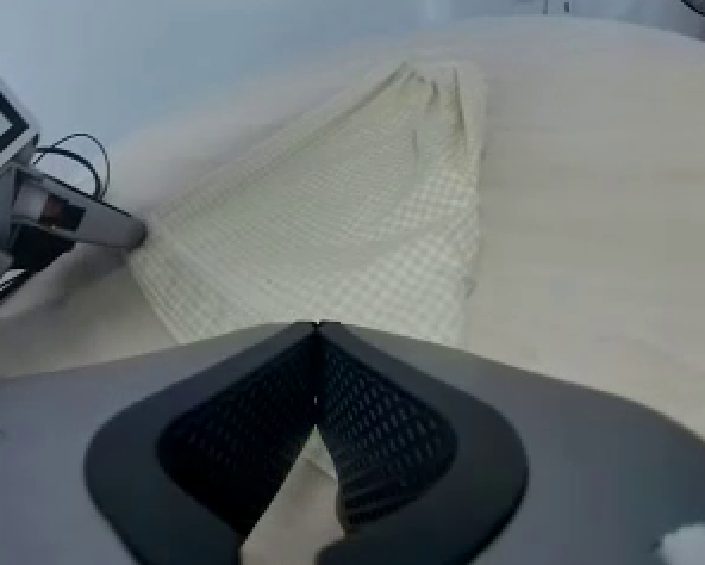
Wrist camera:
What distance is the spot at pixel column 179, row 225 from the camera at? About 306 mm.
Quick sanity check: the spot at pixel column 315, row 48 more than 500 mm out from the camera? Yes.
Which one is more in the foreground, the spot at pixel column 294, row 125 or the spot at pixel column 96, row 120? The spot at pixel column 294, row 125.
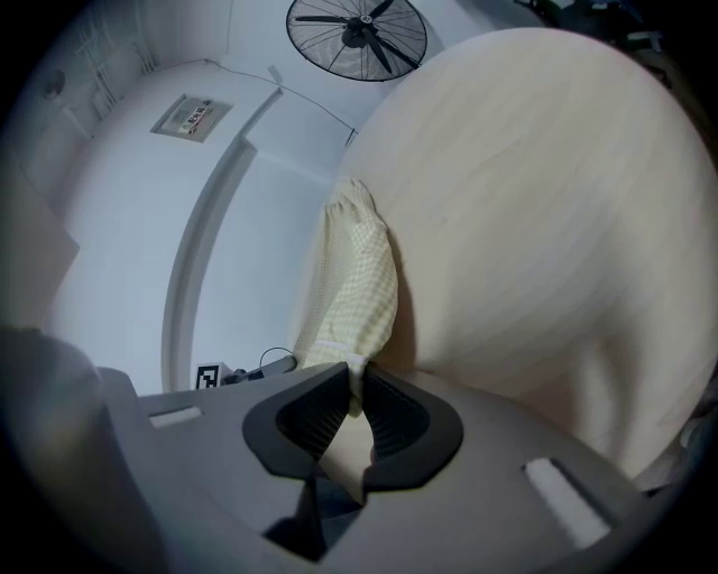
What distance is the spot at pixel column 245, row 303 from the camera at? About 992 mm.
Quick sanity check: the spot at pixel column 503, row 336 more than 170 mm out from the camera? No.
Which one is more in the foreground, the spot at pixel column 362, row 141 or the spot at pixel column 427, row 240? The spot at pixel column 427, row 240.
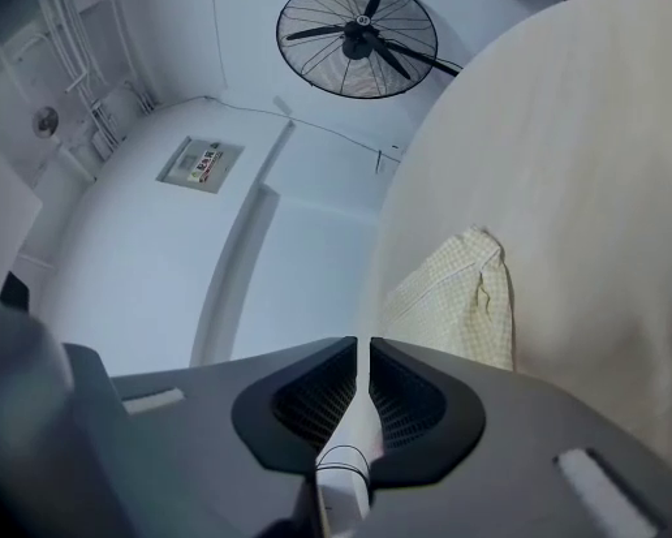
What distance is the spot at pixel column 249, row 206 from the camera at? About 1208 mm.
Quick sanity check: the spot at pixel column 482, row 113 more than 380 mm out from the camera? No.
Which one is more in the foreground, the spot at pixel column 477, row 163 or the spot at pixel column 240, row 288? The spot at pixel column 477, row 163.
